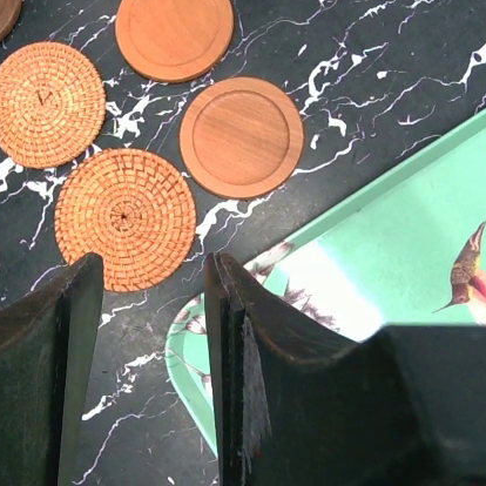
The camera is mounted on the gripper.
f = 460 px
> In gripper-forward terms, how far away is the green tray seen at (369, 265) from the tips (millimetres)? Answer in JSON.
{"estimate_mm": 88}
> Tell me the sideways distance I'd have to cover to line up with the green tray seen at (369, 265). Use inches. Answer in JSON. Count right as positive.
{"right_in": 5.6}
